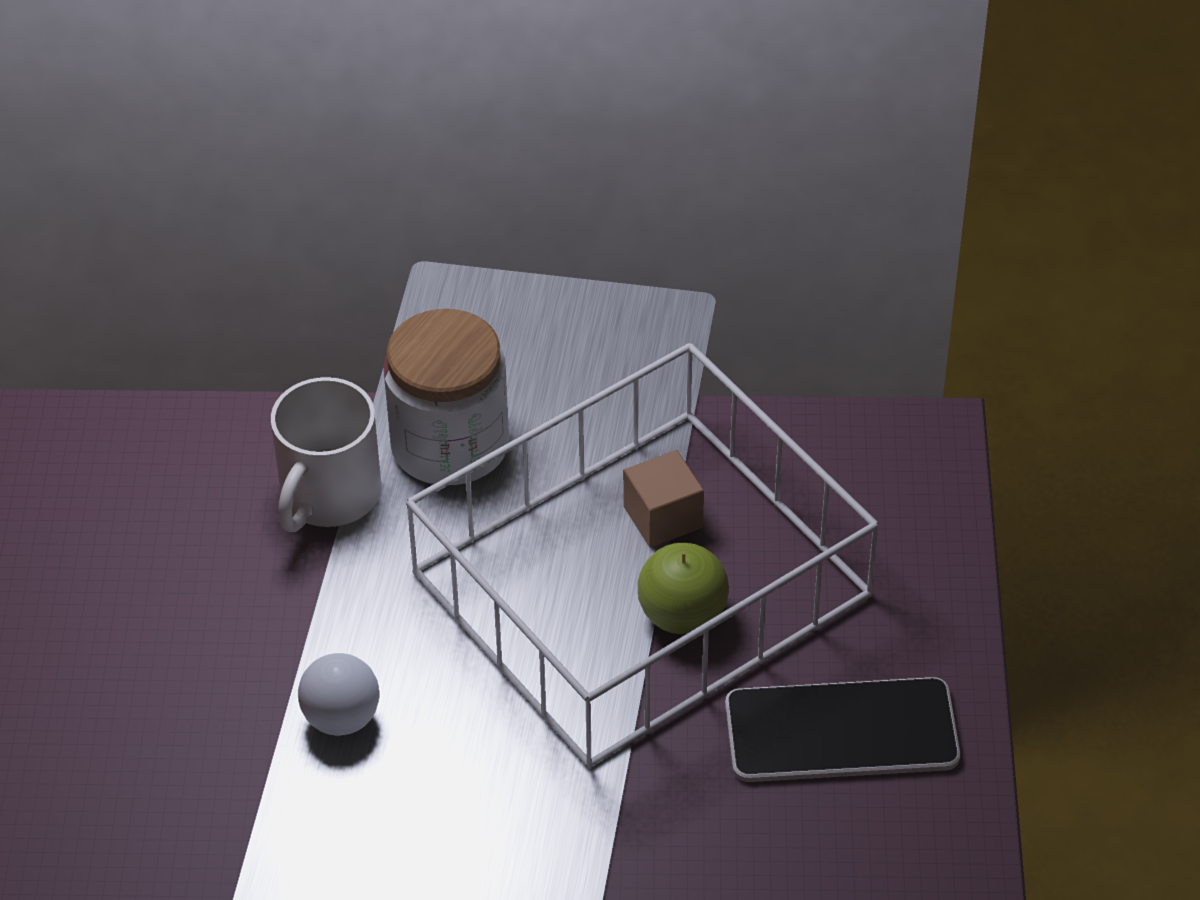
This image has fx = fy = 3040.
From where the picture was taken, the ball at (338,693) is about 2.07 metres away.
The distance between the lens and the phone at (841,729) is 2.10 metres.
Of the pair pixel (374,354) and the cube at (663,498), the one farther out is pixel (374,354).
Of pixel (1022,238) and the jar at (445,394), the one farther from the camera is pixel (1022,238).
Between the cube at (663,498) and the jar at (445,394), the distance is 0.17 metres.
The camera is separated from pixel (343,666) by 2.08 metres.
